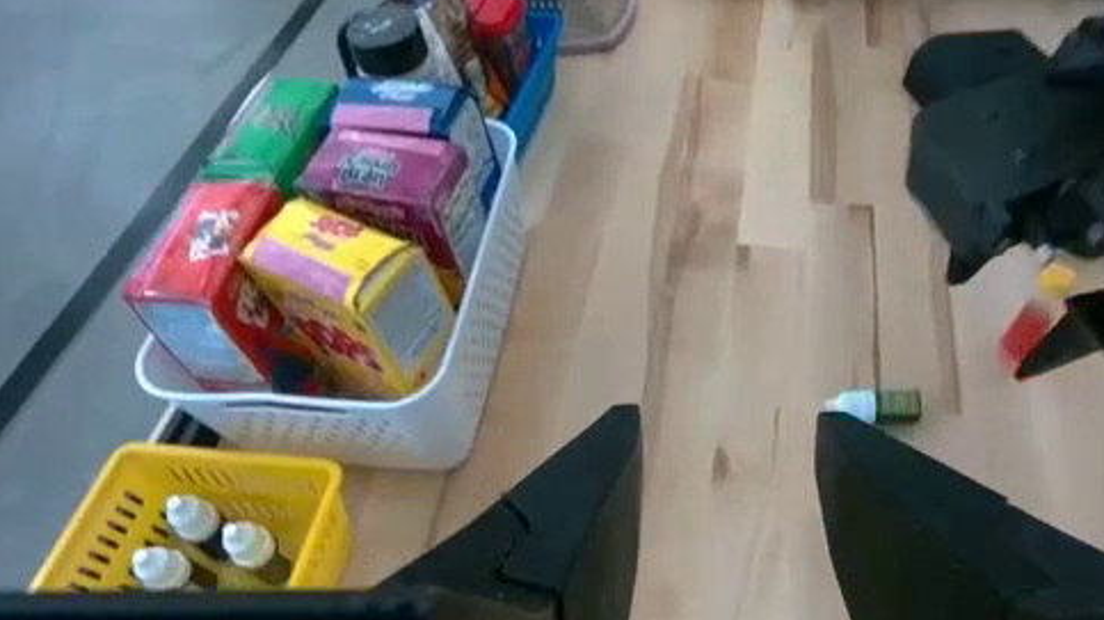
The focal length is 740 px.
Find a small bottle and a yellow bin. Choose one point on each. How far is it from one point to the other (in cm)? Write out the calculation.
Small bottle: at (901, 408), depth ~ 38.2 cm
Yellow bin: at (273, 488), depth ~ 34.5 cm
Offset across the image ~ 30.8 cm
Depth offset = 38.2 - 34.5 = 3.7 cm
Total distance = sqrt(offset across the image**2 + depth offset**2) = sqrt(30.8**2 + 3.7**2) = 31.0 cm
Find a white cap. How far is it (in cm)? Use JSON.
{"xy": [161, 566], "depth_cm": 32.3}
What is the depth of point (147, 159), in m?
1.861
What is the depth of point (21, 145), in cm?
191.7
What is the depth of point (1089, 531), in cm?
35.6
